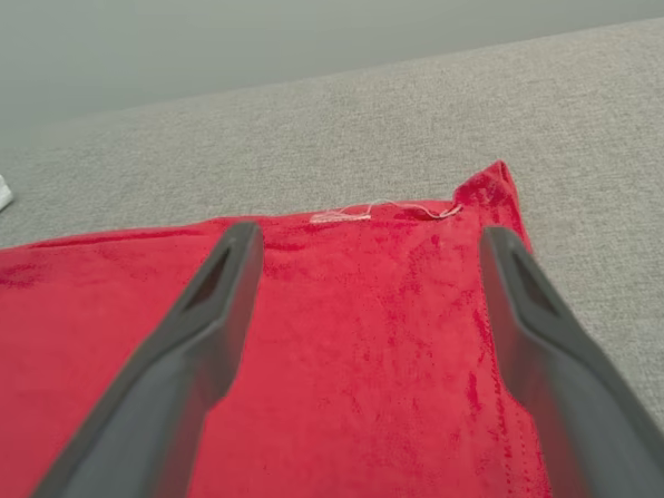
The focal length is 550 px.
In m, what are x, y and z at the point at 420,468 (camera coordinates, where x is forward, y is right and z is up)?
(0.161, 0.025, -0.062)

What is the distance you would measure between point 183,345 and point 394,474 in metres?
0.10

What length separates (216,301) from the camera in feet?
0.28

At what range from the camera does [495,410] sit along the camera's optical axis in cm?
16.6

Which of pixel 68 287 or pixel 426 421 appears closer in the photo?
pixel 426 421

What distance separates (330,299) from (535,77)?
0.19 m

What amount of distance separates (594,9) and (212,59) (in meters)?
0.41

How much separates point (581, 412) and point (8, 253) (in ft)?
0.94

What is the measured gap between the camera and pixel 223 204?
271 millimetres

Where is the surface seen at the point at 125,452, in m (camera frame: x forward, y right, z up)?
(0.065, -0.023, -0.023)

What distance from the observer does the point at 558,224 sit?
21.1 cm

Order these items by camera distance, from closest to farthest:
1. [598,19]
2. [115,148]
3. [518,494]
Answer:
[518,494] → [115,148] → [598,19]

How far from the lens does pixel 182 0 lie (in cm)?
56.3

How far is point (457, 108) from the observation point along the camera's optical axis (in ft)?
0.95

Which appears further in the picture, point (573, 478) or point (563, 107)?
point (563, 107)

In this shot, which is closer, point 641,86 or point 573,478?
point 573,478

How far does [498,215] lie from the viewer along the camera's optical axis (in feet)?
0.67

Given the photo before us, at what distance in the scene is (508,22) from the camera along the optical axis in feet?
1.75

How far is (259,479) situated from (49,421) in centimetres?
8.6

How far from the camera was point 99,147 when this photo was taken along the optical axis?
0.36 m

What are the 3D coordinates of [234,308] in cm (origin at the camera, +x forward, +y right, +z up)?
(8.8, -1.5, -0.9)

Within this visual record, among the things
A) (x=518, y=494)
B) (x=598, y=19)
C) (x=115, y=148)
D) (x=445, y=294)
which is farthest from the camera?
(x=598, y=19)

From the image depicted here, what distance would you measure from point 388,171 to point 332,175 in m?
0.03
